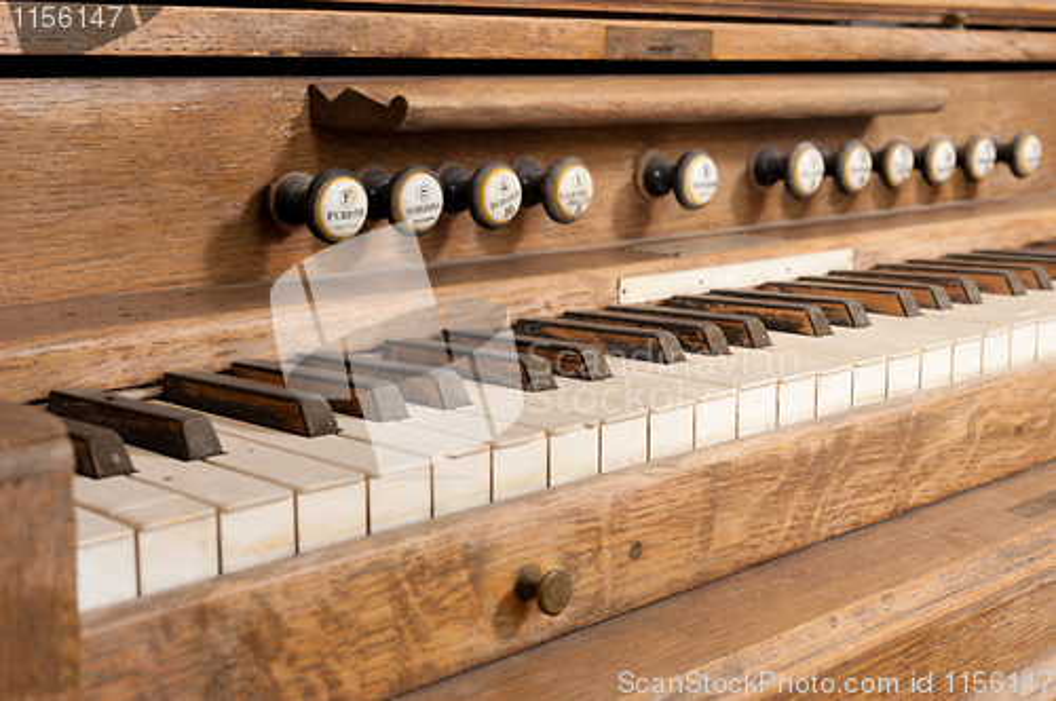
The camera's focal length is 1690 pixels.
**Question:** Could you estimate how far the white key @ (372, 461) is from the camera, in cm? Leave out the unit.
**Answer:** 61.3

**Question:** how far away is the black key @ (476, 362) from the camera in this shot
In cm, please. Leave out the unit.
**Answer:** 73.9

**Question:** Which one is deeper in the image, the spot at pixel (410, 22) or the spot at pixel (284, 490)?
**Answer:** spot at pixel (410, 22)

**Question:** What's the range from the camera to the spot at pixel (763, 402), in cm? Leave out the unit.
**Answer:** 72.1

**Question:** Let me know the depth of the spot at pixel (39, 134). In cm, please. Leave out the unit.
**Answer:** 72.5

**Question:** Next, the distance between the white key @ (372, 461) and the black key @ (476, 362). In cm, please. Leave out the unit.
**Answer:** 13.5

